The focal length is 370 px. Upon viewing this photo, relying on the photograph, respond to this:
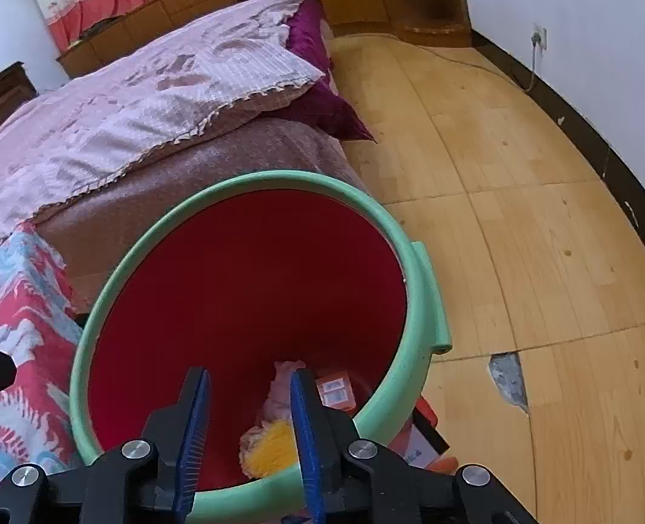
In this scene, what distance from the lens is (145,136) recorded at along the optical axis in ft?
1.915

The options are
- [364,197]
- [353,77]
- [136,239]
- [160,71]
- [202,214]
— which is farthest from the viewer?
[353,77]

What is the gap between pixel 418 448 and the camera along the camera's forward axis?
35.0 cm

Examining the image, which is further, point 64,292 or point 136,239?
point 136,239

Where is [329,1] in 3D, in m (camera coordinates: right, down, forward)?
(0.138, -1.850, 2.201)

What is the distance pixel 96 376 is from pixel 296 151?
458 mm

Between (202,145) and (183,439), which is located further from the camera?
(202,145)

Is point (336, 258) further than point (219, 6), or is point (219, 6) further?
point (219, 6)

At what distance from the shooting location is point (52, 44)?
7.452 feet

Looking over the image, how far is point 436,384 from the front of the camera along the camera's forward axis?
673 millimetres

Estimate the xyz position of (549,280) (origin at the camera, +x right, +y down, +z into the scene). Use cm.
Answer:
(53.3, 3.4, 75.4)

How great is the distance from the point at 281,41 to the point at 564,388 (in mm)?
933

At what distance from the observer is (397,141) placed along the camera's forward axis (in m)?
1.264

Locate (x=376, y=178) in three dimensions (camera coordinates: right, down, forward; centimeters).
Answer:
(17.2, -25.8, 114.2)

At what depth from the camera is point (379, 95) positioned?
5.101 feet

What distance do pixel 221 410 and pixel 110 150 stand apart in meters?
0.544

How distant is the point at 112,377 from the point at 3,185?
38.73 inches

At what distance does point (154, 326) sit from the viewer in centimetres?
29.3

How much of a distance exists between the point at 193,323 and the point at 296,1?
1528mm

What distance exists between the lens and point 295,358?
1.361 ft

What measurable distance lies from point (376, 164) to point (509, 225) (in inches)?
19.05

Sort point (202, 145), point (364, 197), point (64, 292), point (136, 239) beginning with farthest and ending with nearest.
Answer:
1. point (136, 239)
2. point (202, 145)
3. point (64, 292)
4. point (364, 197)

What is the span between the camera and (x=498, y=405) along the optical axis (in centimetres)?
60.8
